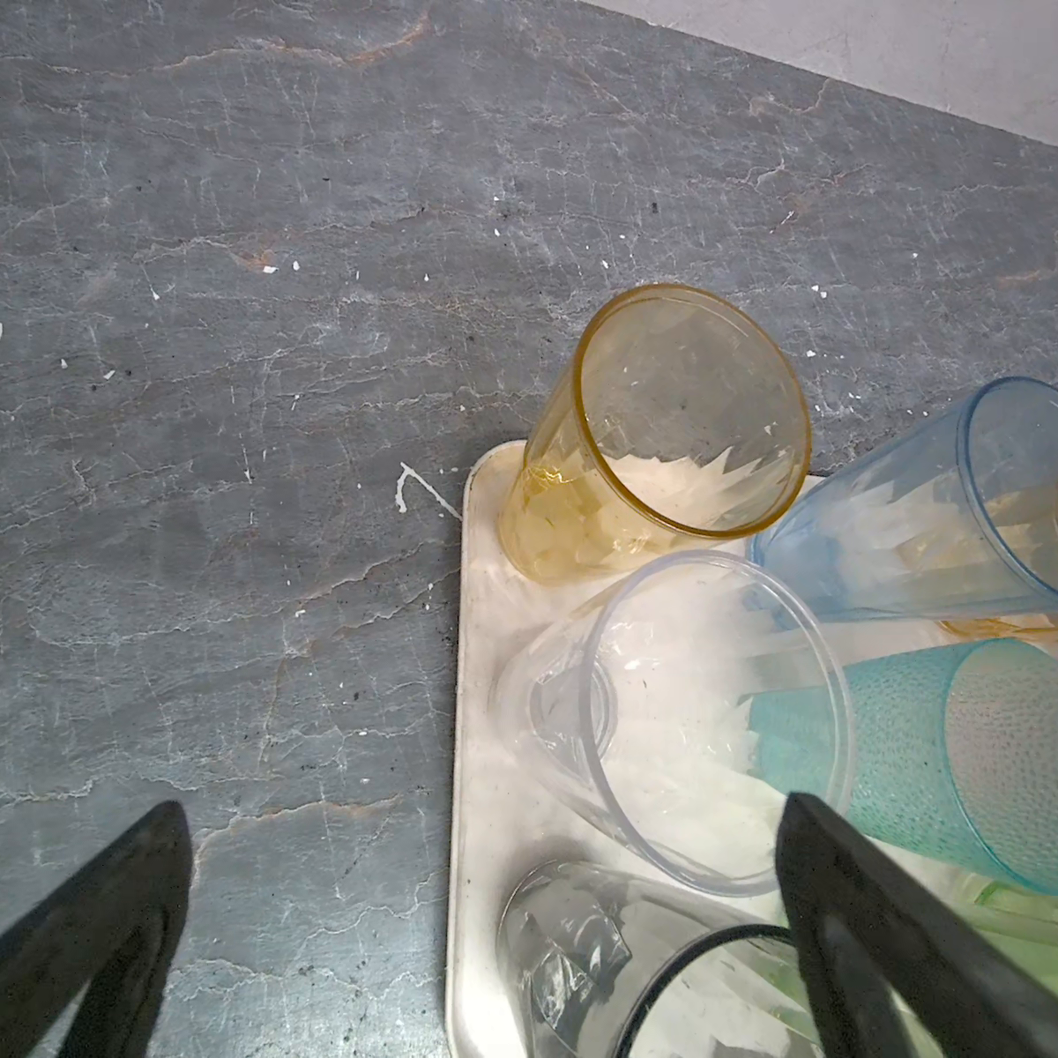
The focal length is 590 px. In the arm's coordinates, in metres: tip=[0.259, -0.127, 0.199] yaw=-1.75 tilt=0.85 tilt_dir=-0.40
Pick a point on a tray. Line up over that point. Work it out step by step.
Tray: pixel (514, 828)
Where the gripper would land: (380, 779)
Gap right in the picture ≈ 0.062 m
Gap up in the picture ≈ -0.020 m
Picture right, in the arm's axes = (cos(yaw), sin(yaw)) = (cos(-1.75), sin(-1.75)) = (-0.178, -0.984)
Picture up, in the arm's axes = (-sin(yaw), cos(yaw)) = (0.984, -0.178)
Move = gap right · picture right + gap up · picture up = 0.062 · (-0.178, -0.984) + (-0.020) · (0.984, -0.178) = (-0.031, -0.057) m
New position = tip + move = (0.259, -0.127) + (-0.031, -0.057) = (0.228, -0.184) m
Distance to move = √((-0.031)² + (-0.057)²) = 0.065 m
Lined up already (within 0.02 m)? 0.065 ≥ 0.02, so no
